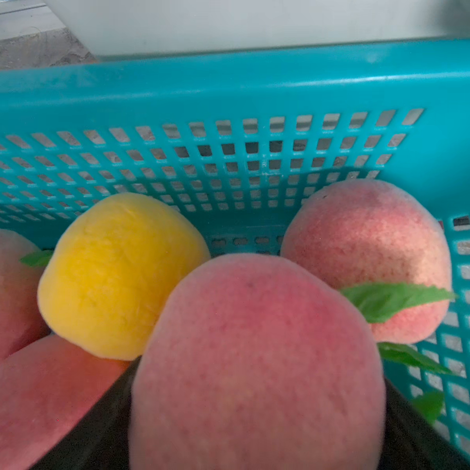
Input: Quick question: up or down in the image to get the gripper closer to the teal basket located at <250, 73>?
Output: up
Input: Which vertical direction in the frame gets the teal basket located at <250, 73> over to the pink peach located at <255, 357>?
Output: down
